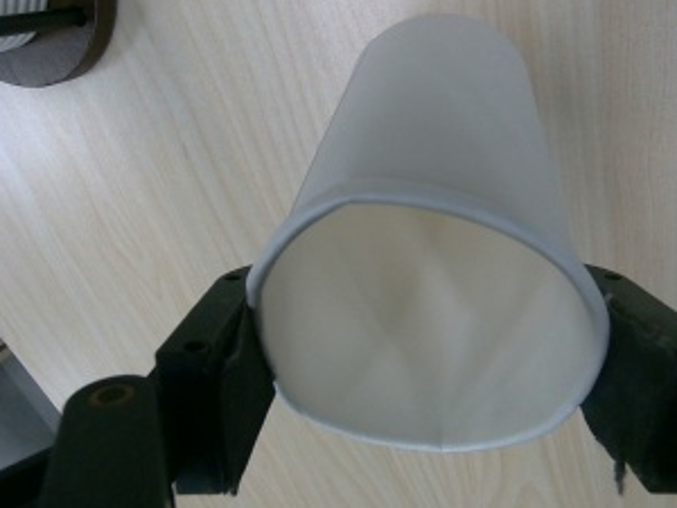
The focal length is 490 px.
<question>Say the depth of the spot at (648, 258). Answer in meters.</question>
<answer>0.187 m</answer>
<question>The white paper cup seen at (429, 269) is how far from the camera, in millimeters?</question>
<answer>112 mm</answer>
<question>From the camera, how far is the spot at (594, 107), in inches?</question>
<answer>6.6 in</answer>
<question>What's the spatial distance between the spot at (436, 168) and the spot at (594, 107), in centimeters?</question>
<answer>13.5 cm</answer>
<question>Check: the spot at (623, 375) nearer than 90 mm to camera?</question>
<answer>Yep</answer>
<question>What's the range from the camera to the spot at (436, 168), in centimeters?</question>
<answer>6.5 cm</answer>
